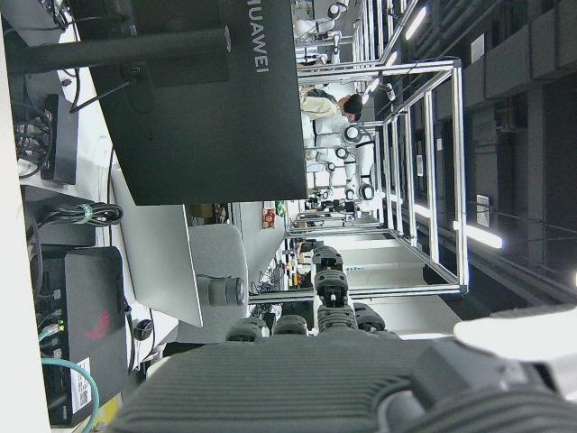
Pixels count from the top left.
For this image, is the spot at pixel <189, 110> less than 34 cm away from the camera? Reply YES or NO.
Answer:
NO
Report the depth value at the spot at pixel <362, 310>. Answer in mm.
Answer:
about 221 mm
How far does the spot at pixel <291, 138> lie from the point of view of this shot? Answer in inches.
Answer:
about 25.7 in
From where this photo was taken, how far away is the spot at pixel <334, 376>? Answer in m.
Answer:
about 0.087 m
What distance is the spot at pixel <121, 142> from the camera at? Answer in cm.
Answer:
about 70.9 cm
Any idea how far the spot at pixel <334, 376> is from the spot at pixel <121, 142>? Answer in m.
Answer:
about 0.707 m
